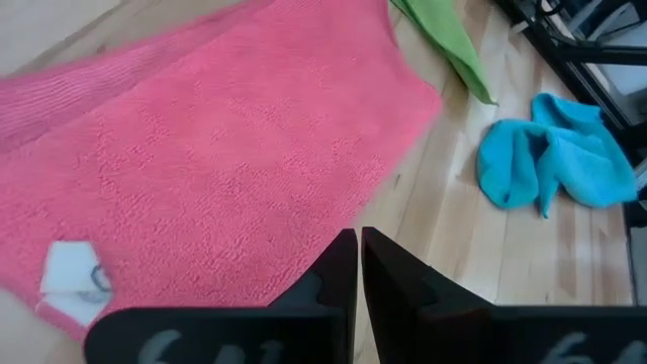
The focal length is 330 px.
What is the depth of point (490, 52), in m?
0.43
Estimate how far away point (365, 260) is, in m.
0.09
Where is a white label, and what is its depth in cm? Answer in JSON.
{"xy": [70, 272], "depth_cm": 13.8}
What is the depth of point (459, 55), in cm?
34.0
